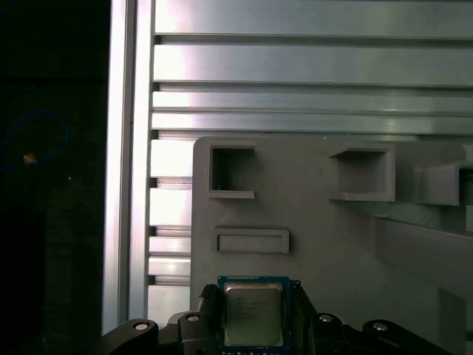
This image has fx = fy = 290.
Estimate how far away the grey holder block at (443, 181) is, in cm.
20.1
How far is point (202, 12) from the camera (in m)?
0.243
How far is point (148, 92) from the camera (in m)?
0.242
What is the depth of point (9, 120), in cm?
109.9
